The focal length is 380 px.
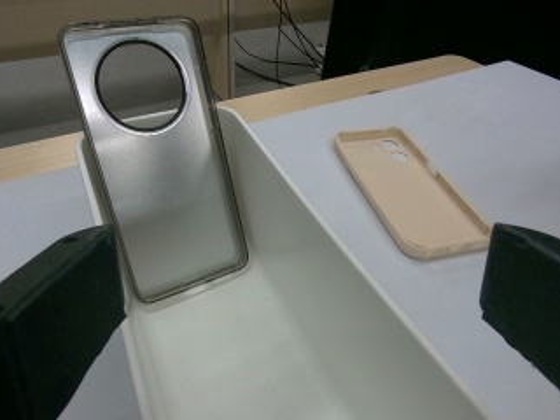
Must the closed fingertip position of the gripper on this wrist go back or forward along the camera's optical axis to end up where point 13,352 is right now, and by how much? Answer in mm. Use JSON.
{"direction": "back", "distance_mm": 57}

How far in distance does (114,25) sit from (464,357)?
0.936ft

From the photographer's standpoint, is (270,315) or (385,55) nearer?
(270,315)

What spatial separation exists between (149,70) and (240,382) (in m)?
2.15

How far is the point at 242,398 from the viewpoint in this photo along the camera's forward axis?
20.4 cm

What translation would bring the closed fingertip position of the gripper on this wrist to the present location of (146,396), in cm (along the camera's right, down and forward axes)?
(-4.8, 5.0, 0.2)

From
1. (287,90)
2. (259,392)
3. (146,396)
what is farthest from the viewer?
(287,90)

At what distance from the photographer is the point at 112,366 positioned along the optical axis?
0.709 feet

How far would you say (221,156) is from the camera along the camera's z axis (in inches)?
9.81

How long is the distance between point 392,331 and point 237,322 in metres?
0.12

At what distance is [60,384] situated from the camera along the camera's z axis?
0.217 ft

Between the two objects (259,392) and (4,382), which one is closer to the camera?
(4,382)

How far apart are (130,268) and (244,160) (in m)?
0.10

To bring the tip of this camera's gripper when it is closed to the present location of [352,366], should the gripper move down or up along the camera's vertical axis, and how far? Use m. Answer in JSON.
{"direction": "down", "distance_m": 0.068}

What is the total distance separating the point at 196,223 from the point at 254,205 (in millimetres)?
40

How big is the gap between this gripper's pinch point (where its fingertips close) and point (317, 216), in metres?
0.06

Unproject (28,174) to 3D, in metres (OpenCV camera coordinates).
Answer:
(-0.250, -0.036, 0.370)

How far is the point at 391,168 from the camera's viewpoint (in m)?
0.38

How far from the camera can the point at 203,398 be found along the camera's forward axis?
20.2cm

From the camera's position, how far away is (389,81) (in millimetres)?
583

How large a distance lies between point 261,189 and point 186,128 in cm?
6.3

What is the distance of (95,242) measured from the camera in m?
0.08

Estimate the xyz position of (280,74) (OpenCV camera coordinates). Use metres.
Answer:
(0.003, -0.743, 2.078)

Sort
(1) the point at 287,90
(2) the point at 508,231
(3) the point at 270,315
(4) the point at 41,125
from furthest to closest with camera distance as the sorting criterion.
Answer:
(4) the point at 41,125 > (1) the point at 287,90 > (3) the point at 270,315 > (2) the point at 508,231

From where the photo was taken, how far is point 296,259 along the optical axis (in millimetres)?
208

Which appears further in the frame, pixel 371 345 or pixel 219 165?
pixel 219 165

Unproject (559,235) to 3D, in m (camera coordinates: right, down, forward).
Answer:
(0.236, 0.021, 0.324)
